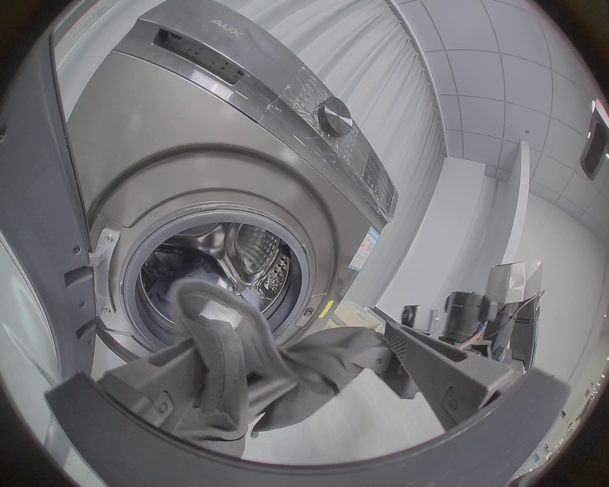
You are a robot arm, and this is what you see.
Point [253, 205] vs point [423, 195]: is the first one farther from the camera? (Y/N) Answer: N
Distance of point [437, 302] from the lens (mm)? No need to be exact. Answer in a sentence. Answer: That's 1769 millimeters.
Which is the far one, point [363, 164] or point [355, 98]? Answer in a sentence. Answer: Point [355, 98] is further.
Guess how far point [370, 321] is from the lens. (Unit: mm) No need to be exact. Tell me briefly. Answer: Approximately 947 millimeters.
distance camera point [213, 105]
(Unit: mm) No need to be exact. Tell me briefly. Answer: About 128 millimeters.
